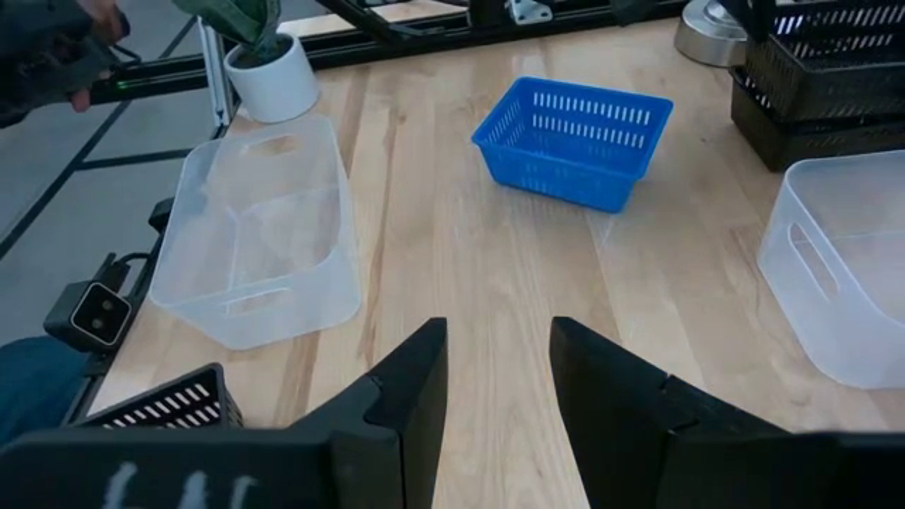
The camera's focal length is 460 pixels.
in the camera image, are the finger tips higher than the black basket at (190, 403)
yes
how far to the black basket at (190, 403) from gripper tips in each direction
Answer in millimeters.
192 left; 149 down; 161 forward
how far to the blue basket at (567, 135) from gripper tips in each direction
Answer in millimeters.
107 right; 7 up; 396 forward
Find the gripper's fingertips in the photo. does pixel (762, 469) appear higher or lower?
lower
